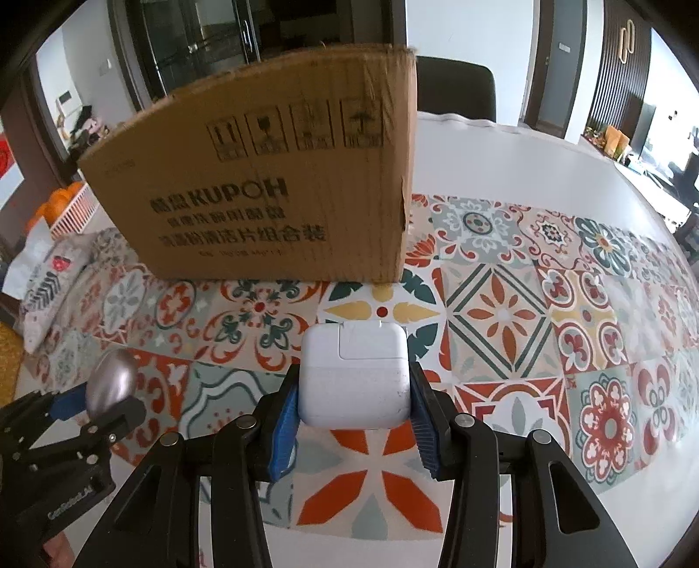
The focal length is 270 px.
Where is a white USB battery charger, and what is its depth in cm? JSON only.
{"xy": [353, 373], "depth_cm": 10.3}
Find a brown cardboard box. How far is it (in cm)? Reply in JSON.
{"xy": [275, 168], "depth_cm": 11.6}
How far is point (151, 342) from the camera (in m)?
0.184
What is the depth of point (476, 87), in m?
0.446
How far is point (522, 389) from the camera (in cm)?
14.5
